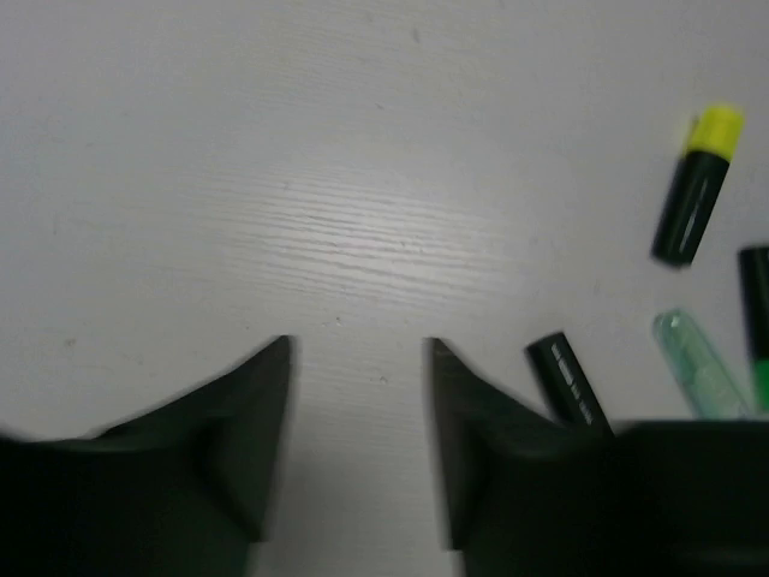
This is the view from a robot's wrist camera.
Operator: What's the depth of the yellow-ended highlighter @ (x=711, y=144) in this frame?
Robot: 290 mm
